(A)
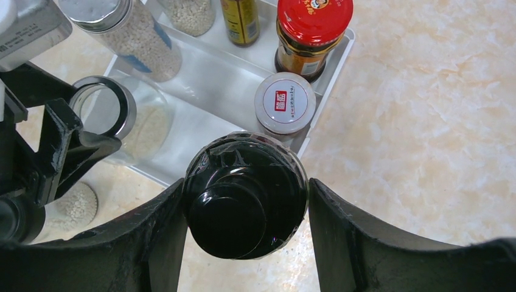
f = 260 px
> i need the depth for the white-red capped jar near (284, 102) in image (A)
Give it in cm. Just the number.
26.2
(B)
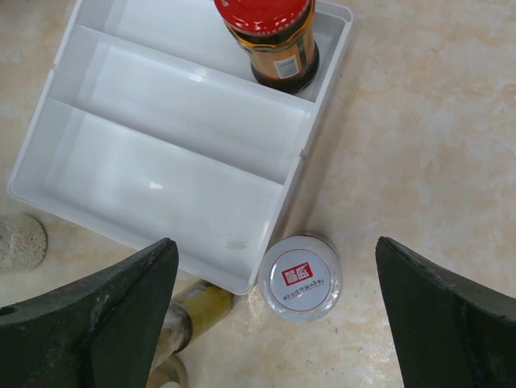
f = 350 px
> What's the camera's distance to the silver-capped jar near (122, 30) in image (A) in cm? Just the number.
24.0
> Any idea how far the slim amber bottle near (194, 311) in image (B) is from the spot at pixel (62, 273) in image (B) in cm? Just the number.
21.0
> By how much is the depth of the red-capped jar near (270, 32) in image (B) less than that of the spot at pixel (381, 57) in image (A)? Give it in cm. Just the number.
14.0
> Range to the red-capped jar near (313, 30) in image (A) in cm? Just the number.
22.7
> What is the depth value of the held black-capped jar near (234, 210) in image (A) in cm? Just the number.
9.5
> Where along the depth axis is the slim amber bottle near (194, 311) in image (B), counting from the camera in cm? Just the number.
26.7
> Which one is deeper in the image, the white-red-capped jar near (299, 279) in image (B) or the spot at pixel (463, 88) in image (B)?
spot at pixel (463, 88) in image (B)
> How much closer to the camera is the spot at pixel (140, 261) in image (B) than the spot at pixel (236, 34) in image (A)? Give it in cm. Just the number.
21.7
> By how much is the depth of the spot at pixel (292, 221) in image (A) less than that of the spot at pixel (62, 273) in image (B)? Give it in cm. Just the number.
28.0
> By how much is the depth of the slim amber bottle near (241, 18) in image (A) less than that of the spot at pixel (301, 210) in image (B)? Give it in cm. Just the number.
4.7
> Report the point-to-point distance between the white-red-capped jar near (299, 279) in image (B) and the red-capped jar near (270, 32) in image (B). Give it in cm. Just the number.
16.7
